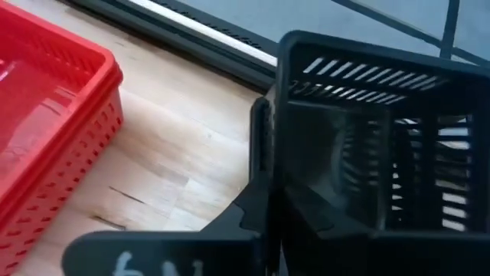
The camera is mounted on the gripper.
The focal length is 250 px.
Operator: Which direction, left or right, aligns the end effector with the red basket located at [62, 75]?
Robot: It's left for the red basket located at [62, 75].
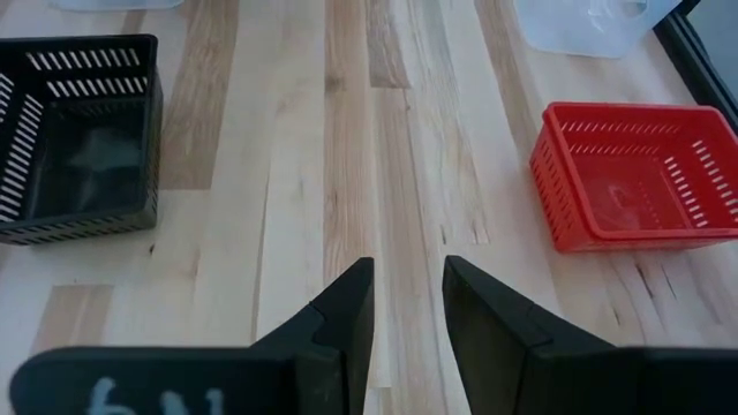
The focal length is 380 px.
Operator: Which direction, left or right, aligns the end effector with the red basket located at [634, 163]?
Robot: It's right for the red basket located at [634, 163].
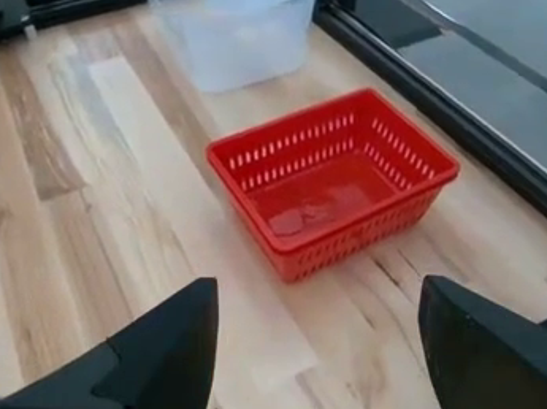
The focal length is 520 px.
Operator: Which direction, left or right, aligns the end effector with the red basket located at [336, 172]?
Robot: It's right for the red basket located at [336, 172].
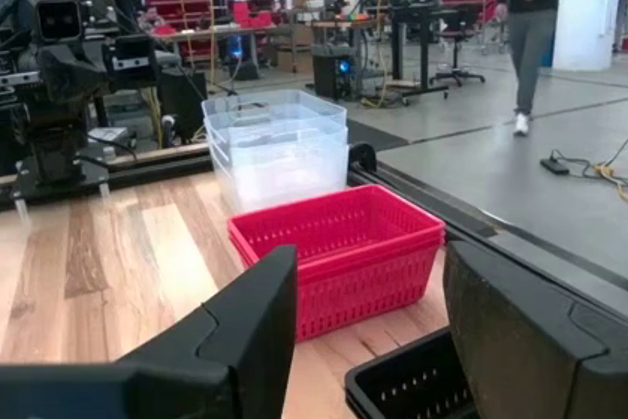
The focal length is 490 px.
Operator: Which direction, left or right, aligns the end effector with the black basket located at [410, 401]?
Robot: It's right for the black basket located at [410, 401].
